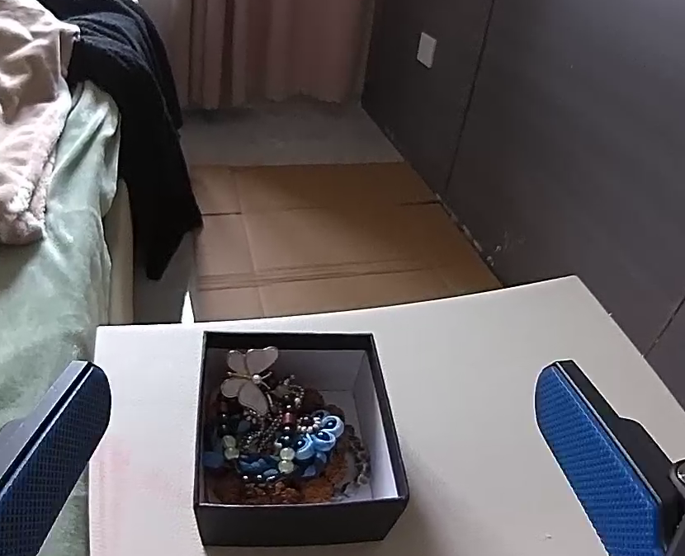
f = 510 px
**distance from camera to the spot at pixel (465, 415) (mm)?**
346 millimetres

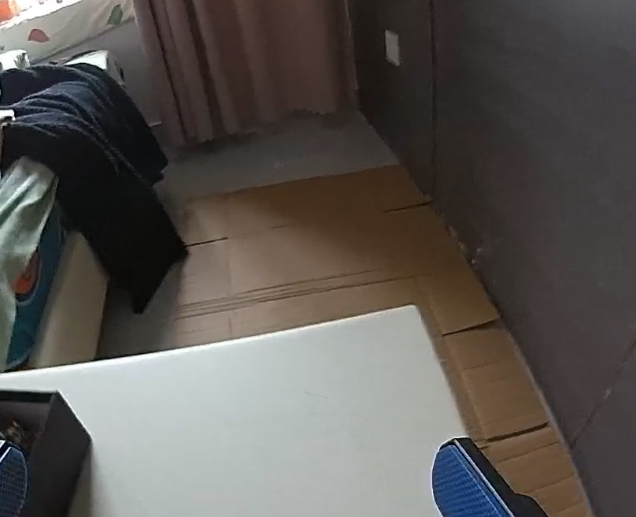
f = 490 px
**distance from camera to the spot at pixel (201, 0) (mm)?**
1359 millimetres

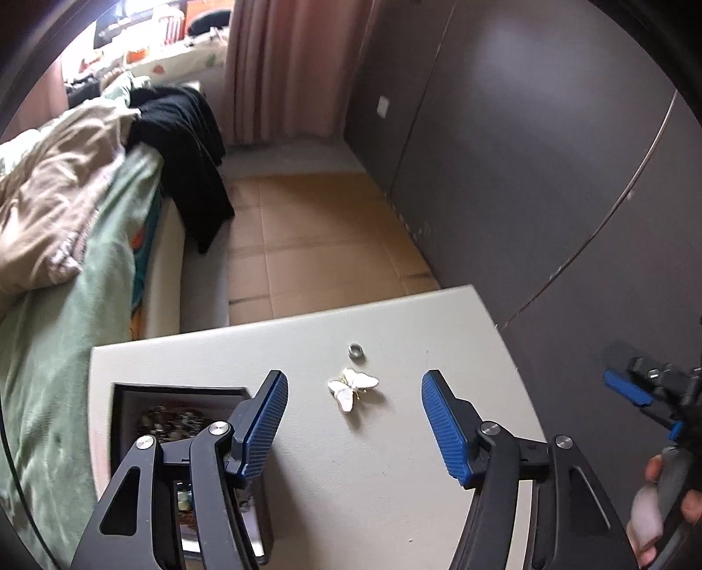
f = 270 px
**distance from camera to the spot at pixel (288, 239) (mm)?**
912 millimetres

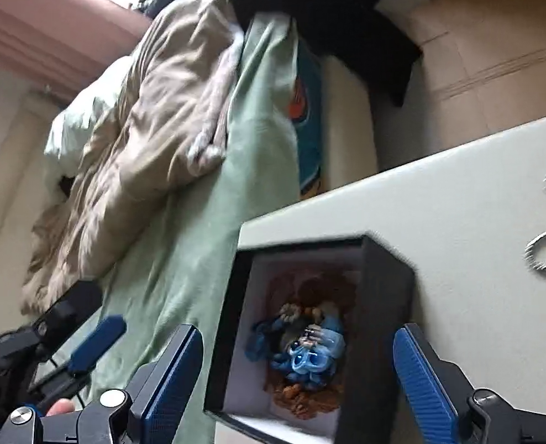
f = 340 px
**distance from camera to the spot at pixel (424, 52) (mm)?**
858 millimetres

